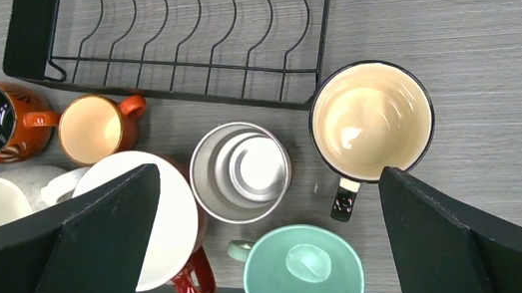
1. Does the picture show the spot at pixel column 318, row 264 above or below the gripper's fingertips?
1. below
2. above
1.
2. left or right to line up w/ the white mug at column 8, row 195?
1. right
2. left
2.
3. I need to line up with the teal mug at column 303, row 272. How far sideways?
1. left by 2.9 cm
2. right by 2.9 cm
2.
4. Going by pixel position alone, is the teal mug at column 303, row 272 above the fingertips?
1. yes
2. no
2.
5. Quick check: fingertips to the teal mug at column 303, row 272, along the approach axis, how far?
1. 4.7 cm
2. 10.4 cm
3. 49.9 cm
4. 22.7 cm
1.
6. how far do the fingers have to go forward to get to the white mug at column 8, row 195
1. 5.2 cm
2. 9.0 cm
2.
